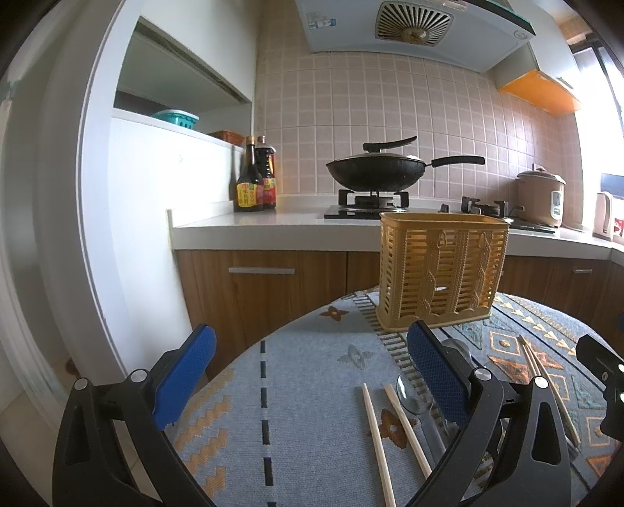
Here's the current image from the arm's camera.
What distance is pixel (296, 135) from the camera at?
939 mm
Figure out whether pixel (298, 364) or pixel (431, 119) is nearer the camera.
pixel (298, 364)
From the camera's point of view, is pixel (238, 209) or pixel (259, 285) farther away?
pixel (238, 209)
